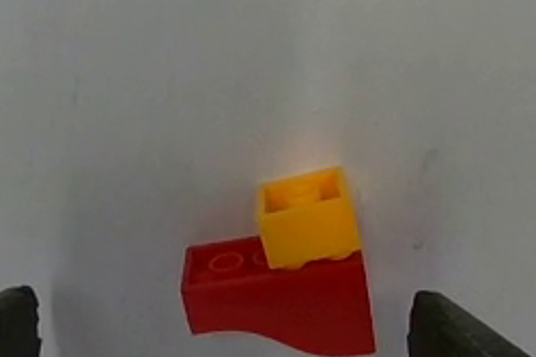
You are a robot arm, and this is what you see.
[request] 0.03 metres of clearance, enough for the small yellow brick seen at (306, 216)?
[reply] yes
[request] In three-dimensional space, how far apart are the small yellow brick seen at (306, 216) and the red brick seen at (280, 297), in metres?
[reply] 0.016 metres
